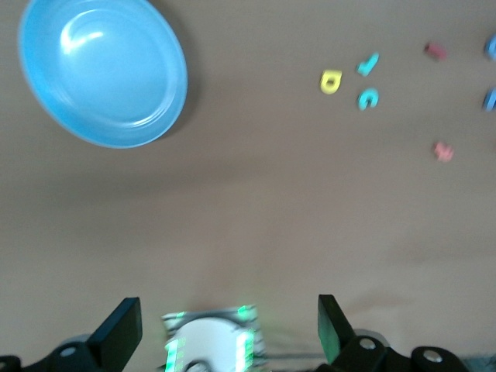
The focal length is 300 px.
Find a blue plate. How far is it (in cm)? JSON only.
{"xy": [104, 65], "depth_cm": 38.2}
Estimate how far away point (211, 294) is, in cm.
60.2
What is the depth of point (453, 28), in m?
0.373
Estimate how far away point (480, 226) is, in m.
0.527
